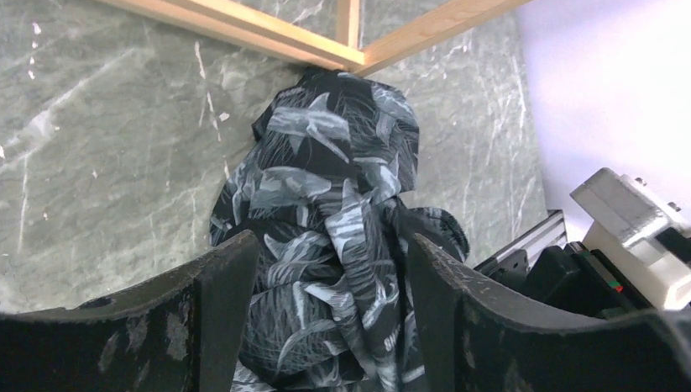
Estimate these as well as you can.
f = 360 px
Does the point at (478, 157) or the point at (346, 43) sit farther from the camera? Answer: The point at (478, 157) sits farther back.
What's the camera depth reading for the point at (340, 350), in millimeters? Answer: 239mm, roughly.
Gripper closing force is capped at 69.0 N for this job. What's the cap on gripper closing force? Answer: 69.0 N
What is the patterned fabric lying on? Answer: It's lying on a grey marbled surface.
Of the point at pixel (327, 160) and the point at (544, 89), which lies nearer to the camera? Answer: Pretty sure it's the point at pixel (327, 160).
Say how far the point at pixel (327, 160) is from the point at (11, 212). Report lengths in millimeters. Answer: roughly 200mm
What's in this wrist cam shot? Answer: A crumpled dark cloth with grey patterning lies on a grey marbled surface, with wooden bars at the top, black gripper fingers in the foreground and some black and light-coloured hardware at right.
